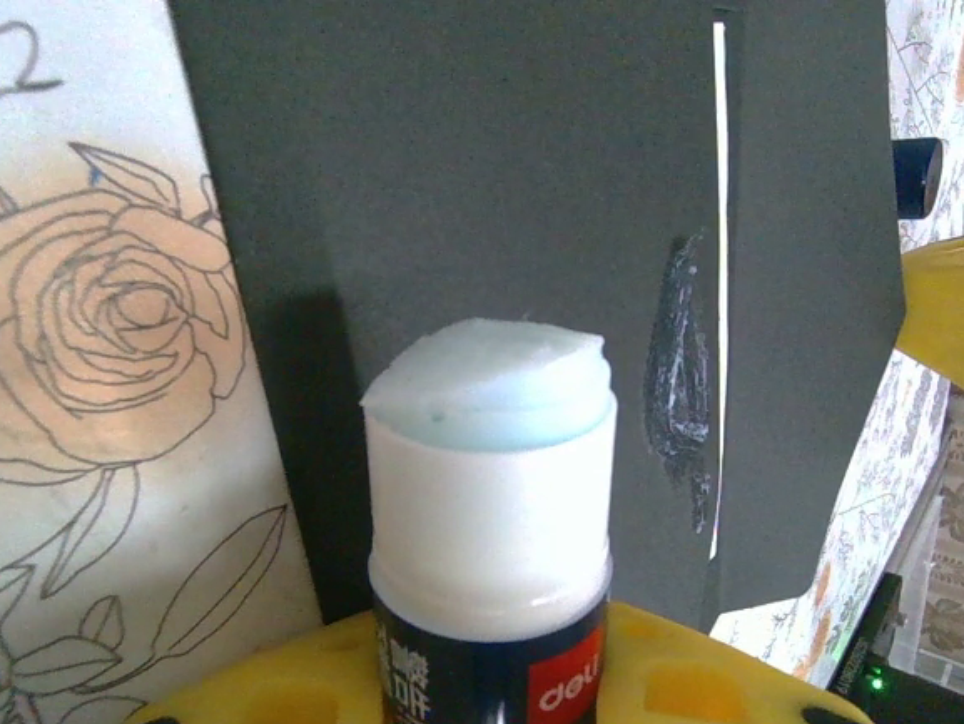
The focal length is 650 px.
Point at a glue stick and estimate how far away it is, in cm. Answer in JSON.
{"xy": [490, 418], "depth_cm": 5.3}
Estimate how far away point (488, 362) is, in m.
0.055
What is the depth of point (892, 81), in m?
0.238
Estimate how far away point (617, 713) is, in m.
0.064
